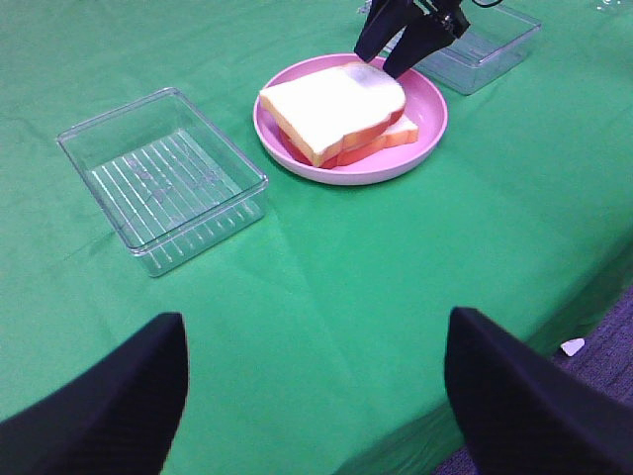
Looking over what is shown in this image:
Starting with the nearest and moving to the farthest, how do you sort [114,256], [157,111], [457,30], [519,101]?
[114,256], [457,30], [157,111], [519,101]

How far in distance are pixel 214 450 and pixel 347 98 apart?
1.171 ft

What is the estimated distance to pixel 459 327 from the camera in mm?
110

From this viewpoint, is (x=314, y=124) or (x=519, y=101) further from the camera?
(x=519, y=101)

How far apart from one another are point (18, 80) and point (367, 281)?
53.5 cm

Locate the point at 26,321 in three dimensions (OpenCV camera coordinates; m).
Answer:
(-0.239, 0.087, 0.408)

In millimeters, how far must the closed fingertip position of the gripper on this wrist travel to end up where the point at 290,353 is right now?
273

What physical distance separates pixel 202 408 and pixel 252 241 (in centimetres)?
15.3

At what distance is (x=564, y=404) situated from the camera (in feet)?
0.251

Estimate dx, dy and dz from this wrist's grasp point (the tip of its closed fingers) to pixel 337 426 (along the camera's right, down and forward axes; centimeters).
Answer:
(1.6, 11.7, 22.6)

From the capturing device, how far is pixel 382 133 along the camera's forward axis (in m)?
0.514

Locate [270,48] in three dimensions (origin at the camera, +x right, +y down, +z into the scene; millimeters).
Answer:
(-61, -230, 675)

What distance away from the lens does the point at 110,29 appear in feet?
2.370

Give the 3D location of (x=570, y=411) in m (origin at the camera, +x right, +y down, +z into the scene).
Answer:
(0.039, 0.029, 0.074)

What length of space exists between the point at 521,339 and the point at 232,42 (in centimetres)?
53.3

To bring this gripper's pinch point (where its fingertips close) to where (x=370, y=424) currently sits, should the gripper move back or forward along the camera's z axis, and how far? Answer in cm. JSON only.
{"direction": "forward", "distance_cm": 22.7}

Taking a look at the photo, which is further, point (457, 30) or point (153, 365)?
point (457, 30)

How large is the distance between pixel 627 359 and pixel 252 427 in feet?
3.510

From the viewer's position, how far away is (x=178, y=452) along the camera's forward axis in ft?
1.109

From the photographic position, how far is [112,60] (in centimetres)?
66.6

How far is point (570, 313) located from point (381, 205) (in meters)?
0.201

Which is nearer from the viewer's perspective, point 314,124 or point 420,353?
point 420,353

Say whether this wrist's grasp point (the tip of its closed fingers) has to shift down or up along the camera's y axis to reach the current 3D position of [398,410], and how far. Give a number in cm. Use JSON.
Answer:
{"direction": "down", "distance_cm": 10.9}

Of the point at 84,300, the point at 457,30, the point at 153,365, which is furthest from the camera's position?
the point at 457,30

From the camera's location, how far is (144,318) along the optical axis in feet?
1.333

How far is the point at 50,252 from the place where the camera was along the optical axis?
45.4 cm

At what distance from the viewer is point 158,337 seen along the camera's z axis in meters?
0.101
